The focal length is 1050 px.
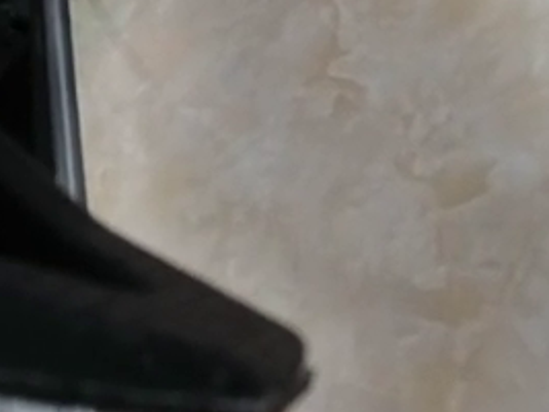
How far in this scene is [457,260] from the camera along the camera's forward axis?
0.290 metres

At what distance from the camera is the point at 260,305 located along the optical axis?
12.95 inches

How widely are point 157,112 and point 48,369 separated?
0.334 meters

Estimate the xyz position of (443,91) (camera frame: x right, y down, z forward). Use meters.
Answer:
(0.052, -0.035, 0.323)

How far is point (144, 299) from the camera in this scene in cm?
9.0

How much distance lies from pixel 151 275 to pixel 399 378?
195mm

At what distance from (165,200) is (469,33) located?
127mm

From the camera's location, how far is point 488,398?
0.264 meters

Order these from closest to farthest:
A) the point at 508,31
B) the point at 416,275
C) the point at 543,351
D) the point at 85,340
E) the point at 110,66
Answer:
the point at 85,340
the point at 543,351
the point at 416,275
the point at 508,31
the point at 110,66

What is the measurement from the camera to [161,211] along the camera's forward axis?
38.0cm

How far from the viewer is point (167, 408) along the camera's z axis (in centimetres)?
8.3

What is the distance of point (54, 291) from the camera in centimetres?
8.6

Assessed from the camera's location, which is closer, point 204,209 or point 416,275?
point 416,275

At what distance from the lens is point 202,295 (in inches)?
3.79

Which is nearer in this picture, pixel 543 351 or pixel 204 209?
pixel 543 351

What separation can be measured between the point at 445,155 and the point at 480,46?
39mm

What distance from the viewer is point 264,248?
1.111ft

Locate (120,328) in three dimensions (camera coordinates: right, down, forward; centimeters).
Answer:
(-1.2, 1.0, 8.4)

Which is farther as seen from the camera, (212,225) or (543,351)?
(212,225)

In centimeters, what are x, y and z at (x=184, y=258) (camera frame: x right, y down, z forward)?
(-3.1, 1.8, 36.2)

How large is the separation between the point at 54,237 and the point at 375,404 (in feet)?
0.628

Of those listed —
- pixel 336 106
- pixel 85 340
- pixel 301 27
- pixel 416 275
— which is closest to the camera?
pixel 85 340
